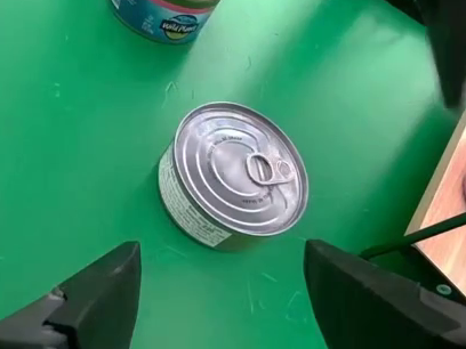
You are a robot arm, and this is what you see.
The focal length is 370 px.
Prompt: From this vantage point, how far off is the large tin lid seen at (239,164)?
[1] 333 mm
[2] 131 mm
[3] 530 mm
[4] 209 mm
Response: 4

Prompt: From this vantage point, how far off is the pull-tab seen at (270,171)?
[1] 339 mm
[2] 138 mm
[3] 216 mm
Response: 3

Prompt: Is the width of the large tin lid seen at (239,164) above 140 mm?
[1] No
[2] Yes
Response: 1

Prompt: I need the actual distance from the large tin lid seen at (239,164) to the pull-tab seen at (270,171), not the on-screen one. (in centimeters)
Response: 2.1 cm

